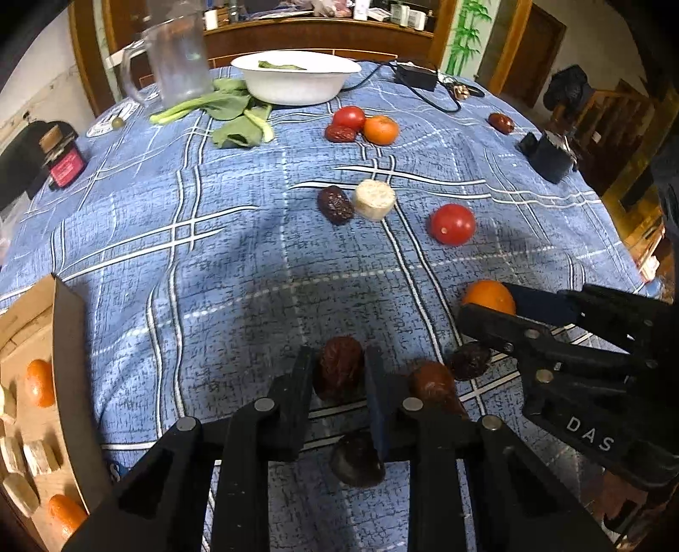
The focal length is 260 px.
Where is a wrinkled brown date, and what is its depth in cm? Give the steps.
Location: (335, 206)
Edge pixels: (323, 214), (346, 196)
Size in pixels = √((346 − 323)² + (214 − 196)²) = 29 px
Real size ≈ 1.8 cm
Depth = focal length × real size / size in pixels = 260 × 1.8 / 29 = 16.1 cm
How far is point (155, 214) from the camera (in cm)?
16.2
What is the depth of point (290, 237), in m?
0.159
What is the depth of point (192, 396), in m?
0.109
